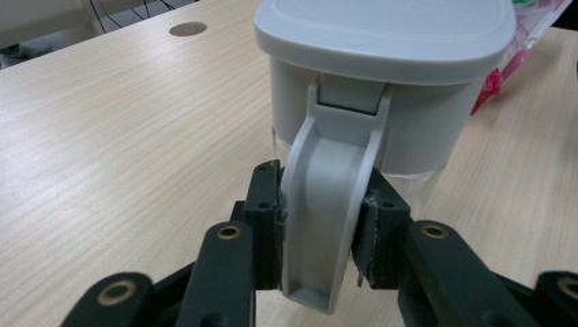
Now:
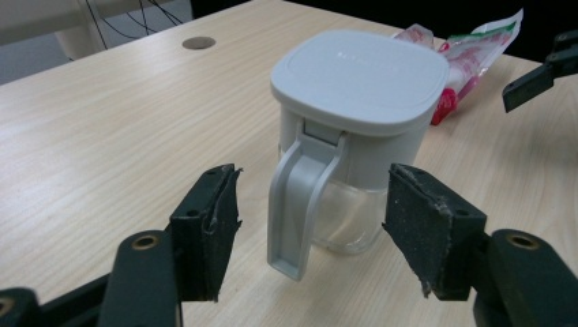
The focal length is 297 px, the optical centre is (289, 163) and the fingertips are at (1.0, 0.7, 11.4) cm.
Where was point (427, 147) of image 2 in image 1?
[463, 142]
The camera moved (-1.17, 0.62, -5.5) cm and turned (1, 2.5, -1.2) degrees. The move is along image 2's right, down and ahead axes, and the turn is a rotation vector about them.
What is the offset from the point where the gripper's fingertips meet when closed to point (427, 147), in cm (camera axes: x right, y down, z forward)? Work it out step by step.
In image 1: (463, 142)
Lens distortion: small
Without the rotation = (463, 142) rotated by (-1, -2.5, 1.2) degrees = (446, 151)
Disparity in x = 446 - 427 = 19 px
Pixels from centre = 446 - 289 = 157 px
Depth = (focal length * move right - pixels from centre * move ahead) / disparity = (297 * (-1.17) - 157 * (-5.5)) / 19 = (-347.49 - (-863.5)) / 19 = 516.01 / 19 = 27.2 cm
Right of the camera = (x - centre x) * depth / focal length = (427 - 289) * 27.2 / 297 = 12.6 cm
Down from the camera = (y - centre y) * depth / focal length = (147 - 163) * 27.2 / 297 = -1.5 cm
From the fingertips = (right, down, depth) - fingertips = (12.6, -1.5, 27.2) - (1.0, 0.7, 11.4) = (11.6, -2.2, 15.8) cm
Would the fingertips close on that exact spot? no
